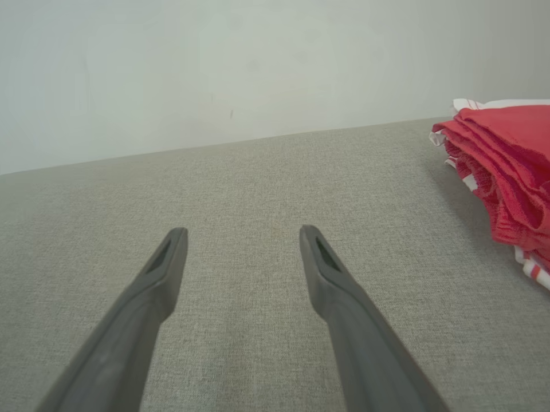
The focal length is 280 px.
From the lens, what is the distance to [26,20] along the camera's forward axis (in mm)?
498

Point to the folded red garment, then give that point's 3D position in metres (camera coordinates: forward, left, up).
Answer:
[546,154], at (0.166, -0.153, 0.029)

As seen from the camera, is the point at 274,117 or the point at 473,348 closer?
the point at 473,348

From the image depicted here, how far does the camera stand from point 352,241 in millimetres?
220

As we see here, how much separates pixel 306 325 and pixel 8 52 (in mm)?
758

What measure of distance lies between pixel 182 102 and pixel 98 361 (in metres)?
0.59

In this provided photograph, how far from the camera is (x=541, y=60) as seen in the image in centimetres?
52.7

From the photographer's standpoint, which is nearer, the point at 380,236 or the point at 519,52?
the point at 380,236

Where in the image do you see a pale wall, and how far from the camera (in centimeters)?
[173,69], 54.6 centimeters

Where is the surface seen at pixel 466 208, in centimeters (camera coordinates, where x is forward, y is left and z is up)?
(23.7, -15.5, -0.2)

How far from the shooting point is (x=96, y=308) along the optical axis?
195 mm

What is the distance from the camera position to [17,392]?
154 mm

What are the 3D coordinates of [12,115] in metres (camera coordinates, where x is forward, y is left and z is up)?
(0.588, 0.584, 0.205)

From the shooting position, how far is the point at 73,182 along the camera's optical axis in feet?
1.23

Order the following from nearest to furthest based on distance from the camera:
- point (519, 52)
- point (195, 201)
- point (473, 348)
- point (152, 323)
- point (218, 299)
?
point (152, 323) → point (473, 348) → point (218, 299) → point (195, 201) → point (519, 52)

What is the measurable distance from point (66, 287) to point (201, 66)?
1.539 ft

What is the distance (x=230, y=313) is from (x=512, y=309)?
0.17 meters

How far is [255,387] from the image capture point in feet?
0.48

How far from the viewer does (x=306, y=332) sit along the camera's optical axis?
0.17 m
